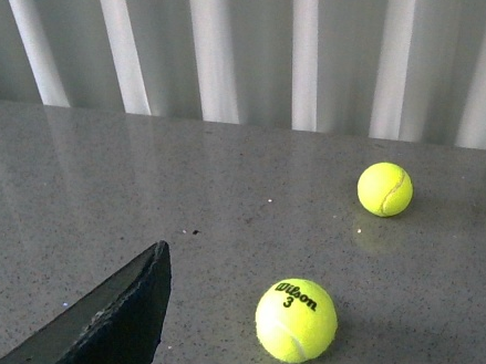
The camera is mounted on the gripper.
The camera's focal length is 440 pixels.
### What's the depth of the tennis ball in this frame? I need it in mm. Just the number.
343

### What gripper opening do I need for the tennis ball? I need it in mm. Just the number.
67

